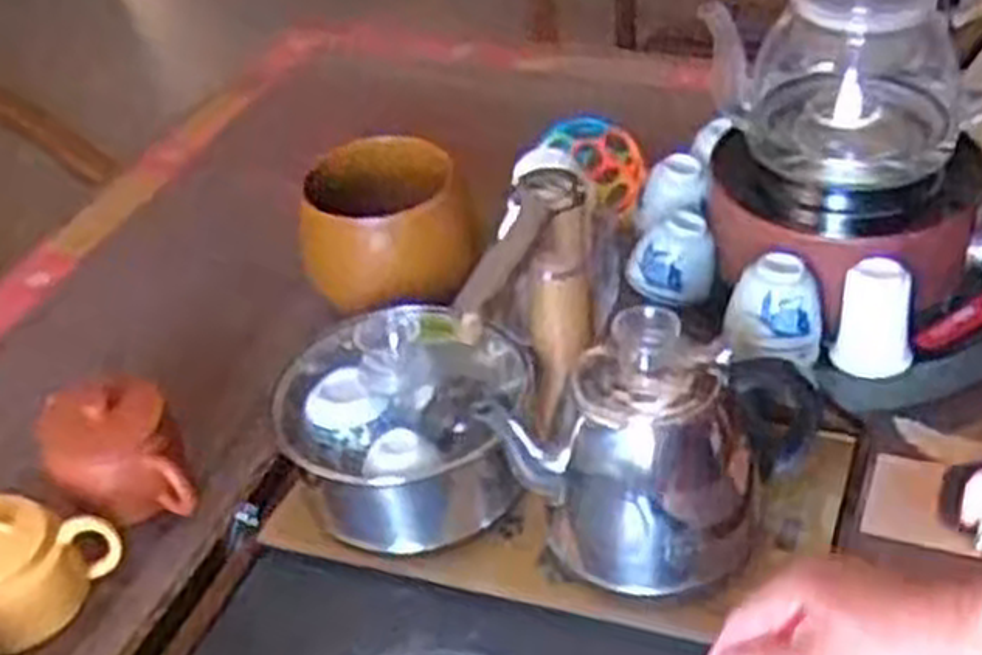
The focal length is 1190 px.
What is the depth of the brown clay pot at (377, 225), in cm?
91.0
